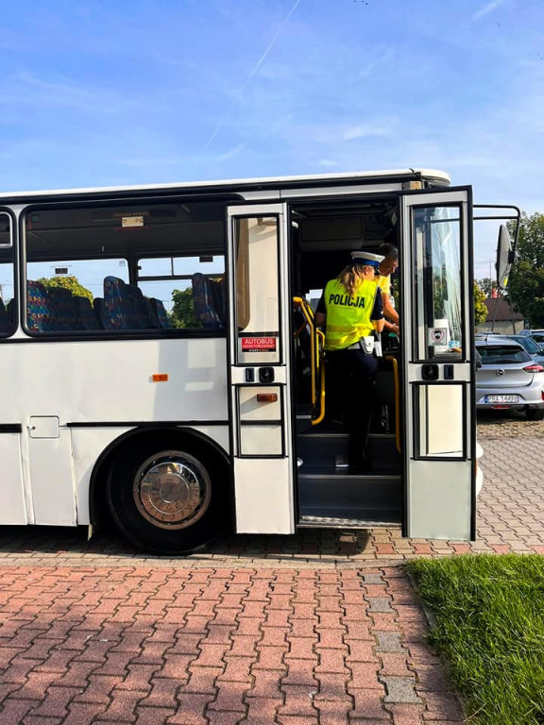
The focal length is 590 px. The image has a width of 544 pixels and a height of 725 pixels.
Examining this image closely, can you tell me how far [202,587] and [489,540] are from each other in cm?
248

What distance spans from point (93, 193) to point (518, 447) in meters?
7.33

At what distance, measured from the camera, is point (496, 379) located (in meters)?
10.8

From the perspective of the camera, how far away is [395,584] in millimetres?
4125

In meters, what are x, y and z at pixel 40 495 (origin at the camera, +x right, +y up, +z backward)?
(-1.83, -1.05, -4.69)

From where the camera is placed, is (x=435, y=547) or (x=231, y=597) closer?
(x=231, y=597)

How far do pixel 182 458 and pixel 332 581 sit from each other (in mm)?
1456

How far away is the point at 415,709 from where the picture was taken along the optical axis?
274 centimetres

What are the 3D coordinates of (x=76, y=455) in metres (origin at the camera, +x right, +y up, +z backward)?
(-1.53, -0.73, -4.64)

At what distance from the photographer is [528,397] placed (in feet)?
35.1

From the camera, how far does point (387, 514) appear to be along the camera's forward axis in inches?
177

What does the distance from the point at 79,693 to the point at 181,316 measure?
102 inches

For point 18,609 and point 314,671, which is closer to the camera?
point 314,671

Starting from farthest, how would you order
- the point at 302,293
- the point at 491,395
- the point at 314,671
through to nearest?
the point at 491,395 → the point at 302,293 → the point at 314,671

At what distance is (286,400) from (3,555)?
273 cm

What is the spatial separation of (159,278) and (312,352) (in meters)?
1.38

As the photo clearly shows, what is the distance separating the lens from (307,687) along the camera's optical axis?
9.57 feet

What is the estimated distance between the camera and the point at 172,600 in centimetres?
394

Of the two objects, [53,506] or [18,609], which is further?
[53,506]

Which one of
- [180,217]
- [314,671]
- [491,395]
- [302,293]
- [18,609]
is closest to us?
[314,671]

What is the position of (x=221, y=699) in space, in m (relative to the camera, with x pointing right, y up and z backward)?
(-0.24, -1.61, -2.84)

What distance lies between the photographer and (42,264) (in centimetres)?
475

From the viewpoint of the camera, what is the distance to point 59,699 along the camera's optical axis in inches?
112
